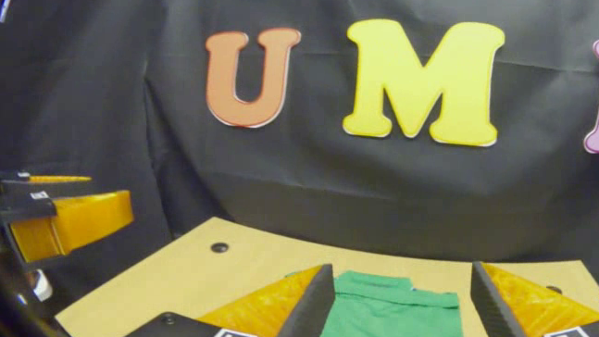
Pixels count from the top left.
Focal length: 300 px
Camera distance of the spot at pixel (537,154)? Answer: 492mm.
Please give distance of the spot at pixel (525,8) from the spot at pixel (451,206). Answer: 592mm.
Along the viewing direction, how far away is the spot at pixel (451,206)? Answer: 618mm.
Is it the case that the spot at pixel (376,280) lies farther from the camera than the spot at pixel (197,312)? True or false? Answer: True.
